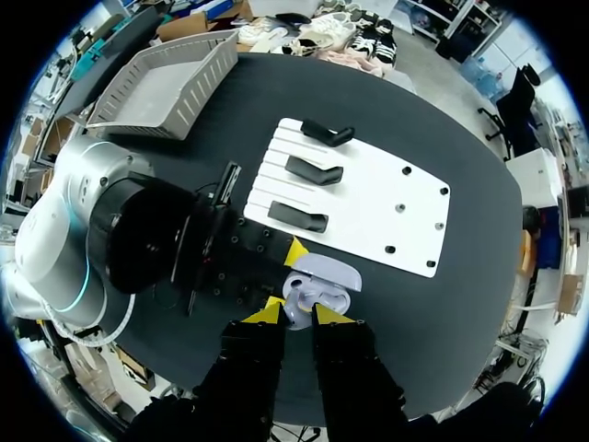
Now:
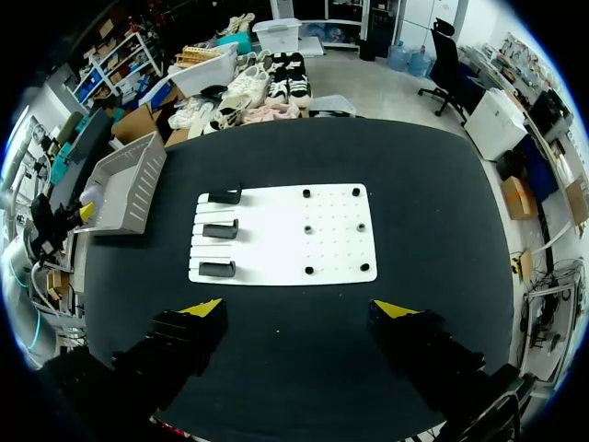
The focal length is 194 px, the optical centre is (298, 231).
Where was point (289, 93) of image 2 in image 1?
[374, 54]
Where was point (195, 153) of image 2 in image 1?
[276, 70]
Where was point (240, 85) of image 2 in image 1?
[324, 24]
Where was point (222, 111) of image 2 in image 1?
[301, 41]
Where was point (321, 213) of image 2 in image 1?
[414, 197]
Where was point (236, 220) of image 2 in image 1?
[339, 168]
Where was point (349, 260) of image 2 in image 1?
[422, 252]
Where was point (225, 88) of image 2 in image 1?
[307, 21]
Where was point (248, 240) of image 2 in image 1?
[338, 194]
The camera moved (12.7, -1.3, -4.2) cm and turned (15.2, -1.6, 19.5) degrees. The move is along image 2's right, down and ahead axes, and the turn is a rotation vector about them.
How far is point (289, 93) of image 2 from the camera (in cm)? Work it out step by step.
In image 1: (374, 54)
Lens distortion: too large to triangulate
Estimated depth ≈ 69.6 cm
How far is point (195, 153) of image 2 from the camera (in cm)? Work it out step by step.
In image 1: (276, 70)
Lens distortion: too large to triangulate
Estimated depth ≈ 37.9 cm
